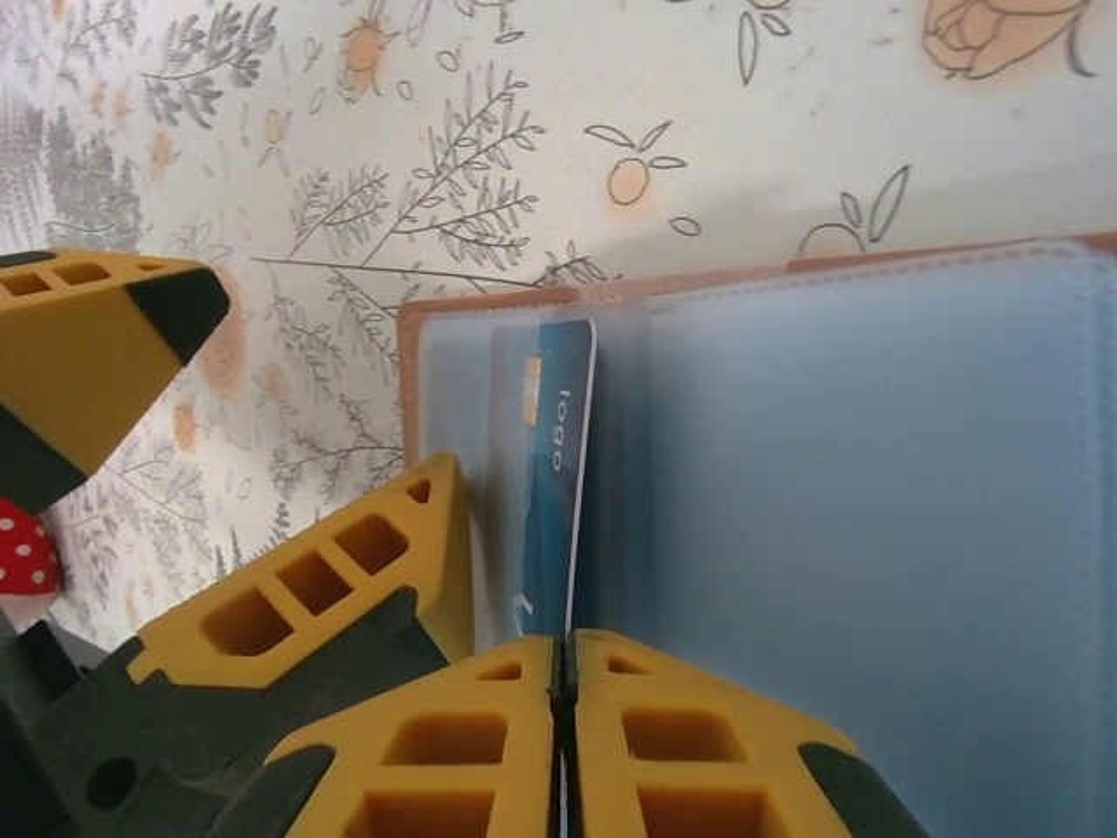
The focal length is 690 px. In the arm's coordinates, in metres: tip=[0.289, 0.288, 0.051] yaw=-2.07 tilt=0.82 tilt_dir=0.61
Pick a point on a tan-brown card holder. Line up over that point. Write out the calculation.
Tan-brown card holder: pixel (908, 262)
Where the gripper would land: (693, 602)
Gap right in the image ≈ 0.031 m
Gap up in the image ≈ 0.054 m
Image right, in the arm's axes = (cos(yaw), sin(yaw)) = (cos(-2.07), sin(-2.07)) = (-0.479, -0.878)
Image up, in the arm's axes = (-sin(yaw), cos(yaw)) = (0.878, -0.479)
Move = gap right · image right + gap up · image up = 0.031 · (-0.479, -0.878) + 0.054 · (0.878, -0.479) = (0.033, -0.053) m
New position = tip + move = (0.289, 0.288) + (0.033, -0.053) = (0.322, 0.235) m
Length of the move = √(0.033² + (-0.053)²) = 0.062 m
Lined up before the move (within 0.02 m)? 0.062 ≥ 0.02, so no
